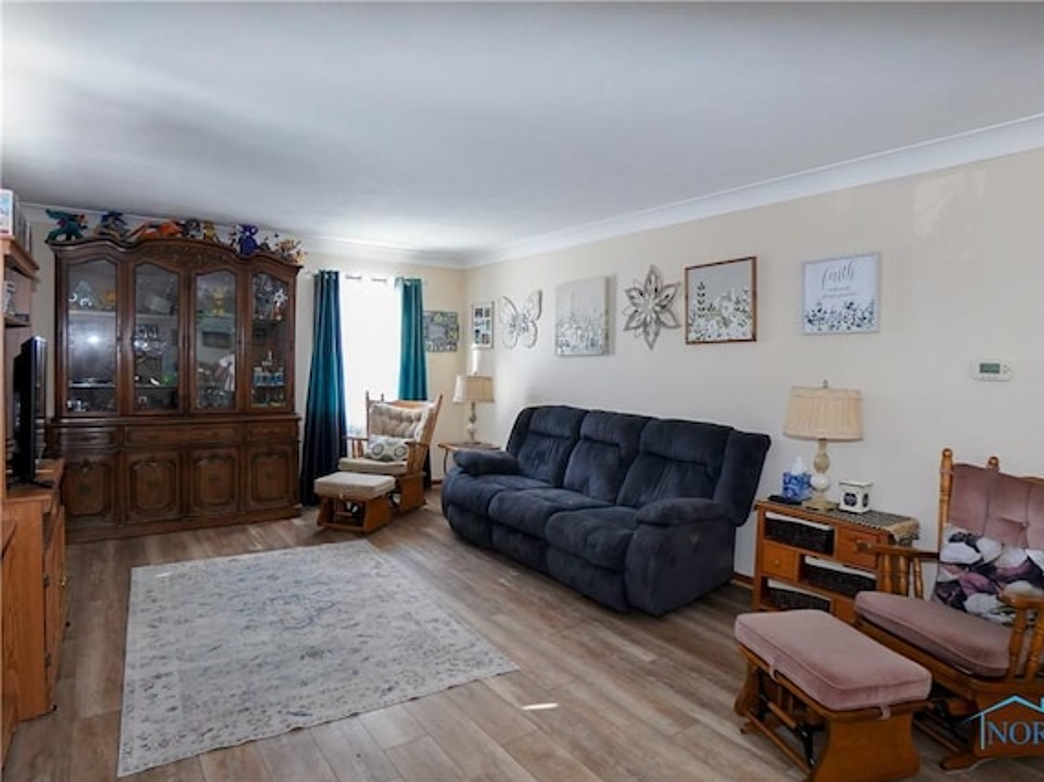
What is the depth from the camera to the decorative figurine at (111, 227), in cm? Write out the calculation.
Edge pixels: (93, 230), (130, 230)
True size across the line of sight ~ 28.0 cm
Size in pixels = 130 - 93 = 37 px
Focal length ~ 640 px
Depth = focal length * true size / size in pixels = 640 * 28.0 / 37 = 484.3 cm
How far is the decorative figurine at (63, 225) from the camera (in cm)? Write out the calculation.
Edge pixels: (45, 209), (84, 237)
True size across the line of sight ~ 35.0 cm
Size in pixels = sqrt((84 - 45)**2 + (237 - 209)**2) = 48 px
Depth = focal length * true size / size in pixels = 640 * 35.0 / 48 = 466.7 cm
